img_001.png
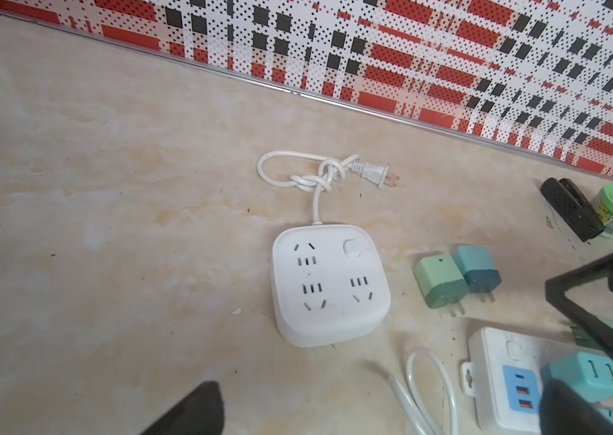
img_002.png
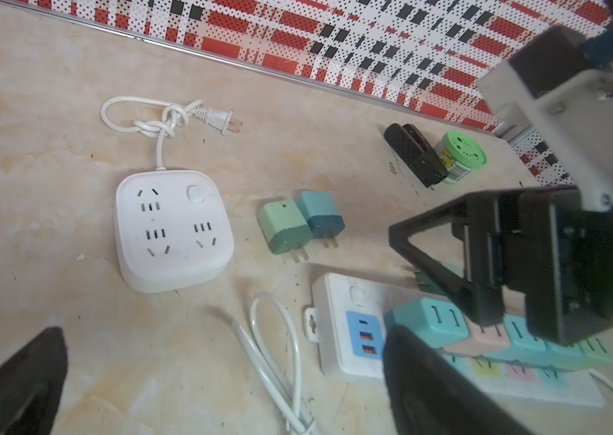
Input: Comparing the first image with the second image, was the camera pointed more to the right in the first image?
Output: no
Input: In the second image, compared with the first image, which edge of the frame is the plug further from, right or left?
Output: right
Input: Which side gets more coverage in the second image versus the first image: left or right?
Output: right
